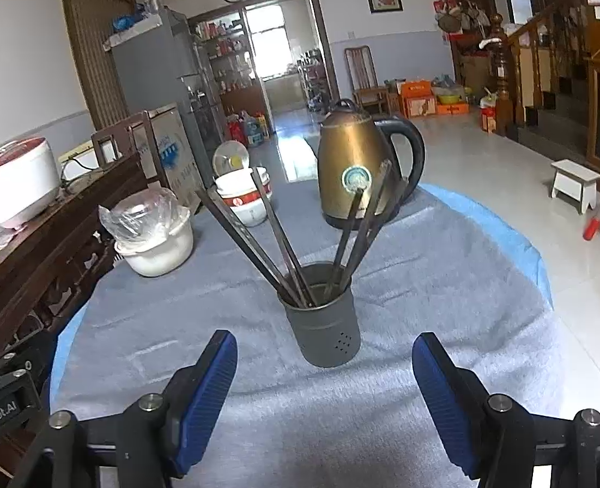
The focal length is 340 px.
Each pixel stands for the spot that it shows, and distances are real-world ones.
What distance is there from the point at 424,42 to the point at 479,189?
3337 millimetres

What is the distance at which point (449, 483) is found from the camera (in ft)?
0.715

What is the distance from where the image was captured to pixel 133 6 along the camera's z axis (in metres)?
2.855

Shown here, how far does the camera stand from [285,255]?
1.252 feet

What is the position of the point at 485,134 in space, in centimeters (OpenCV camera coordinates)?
(183.3, -110.2, 285.0)

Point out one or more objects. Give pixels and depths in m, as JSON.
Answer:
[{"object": "cup", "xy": [322, 323], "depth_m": 0.334}]

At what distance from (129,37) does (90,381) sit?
10.087 feet

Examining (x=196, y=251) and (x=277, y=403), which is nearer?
(x=277, y=403)

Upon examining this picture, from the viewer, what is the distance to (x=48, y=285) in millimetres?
559

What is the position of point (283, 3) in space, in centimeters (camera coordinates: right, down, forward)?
(-28.3, -335.6, 381.4)

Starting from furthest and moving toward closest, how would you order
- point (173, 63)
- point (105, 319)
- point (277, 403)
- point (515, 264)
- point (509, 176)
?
point (173, 63)
point (509, 176)
point (105, 319)
point (515, 264)
point (277, 403)

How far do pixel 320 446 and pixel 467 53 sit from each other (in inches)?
209.28

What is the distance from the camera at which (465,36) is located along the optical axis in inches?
152.41

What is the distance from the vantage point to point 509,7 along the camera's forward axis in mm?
3536

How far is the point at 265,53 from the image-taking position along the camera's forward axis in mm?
4283

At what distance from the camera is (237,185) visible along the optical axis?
69.6cm

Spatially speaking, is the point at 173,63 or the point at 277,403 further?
the point at 173,63

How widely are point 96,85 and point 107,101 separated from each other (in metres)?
0.187
